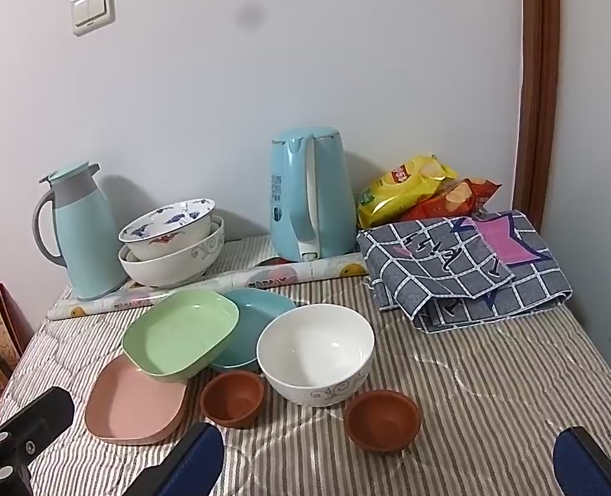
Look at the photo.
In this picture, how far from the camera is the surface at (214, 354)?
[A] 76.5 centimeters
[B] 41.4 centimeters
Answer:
[B]
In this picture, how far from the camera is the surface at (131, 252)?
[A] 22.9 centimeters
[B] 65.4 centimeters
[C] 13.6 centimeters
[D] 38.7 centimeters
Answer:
[B]
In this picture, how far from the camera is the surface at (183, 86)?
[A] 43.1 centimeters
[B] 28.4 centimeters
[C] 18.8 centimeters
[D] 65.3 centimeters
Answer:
[D]
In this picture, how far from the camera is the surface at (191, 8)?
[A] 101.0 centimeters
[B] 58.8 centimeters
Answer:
[B]
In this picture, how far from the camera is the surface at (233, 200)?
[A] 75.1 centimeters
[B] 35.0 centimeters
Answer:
[A]
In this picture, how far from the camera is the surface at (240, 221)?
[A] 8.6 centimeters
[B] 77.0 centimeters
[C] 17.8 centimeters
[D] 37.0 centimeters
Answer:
[B]
